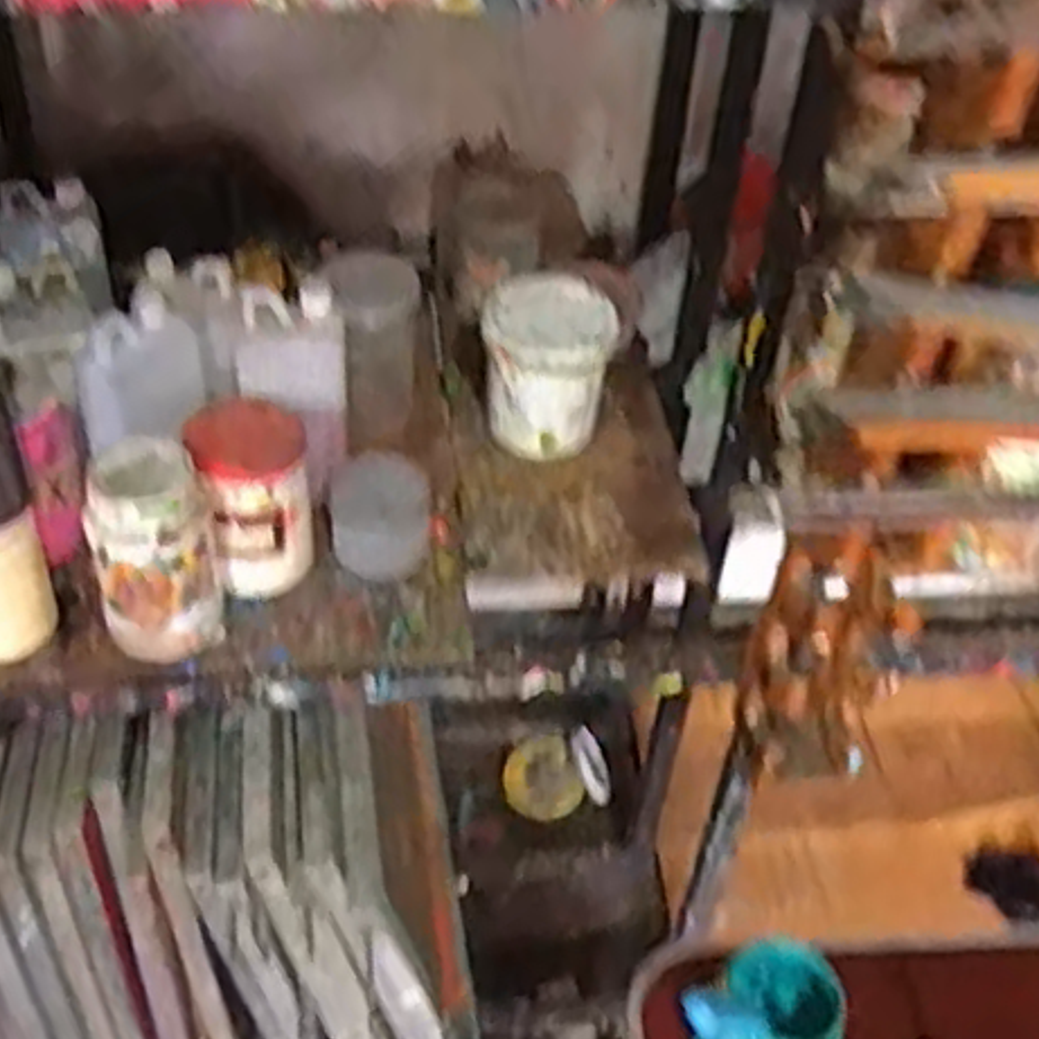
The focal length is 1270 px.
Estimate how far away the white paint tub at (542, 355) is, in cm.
125.4
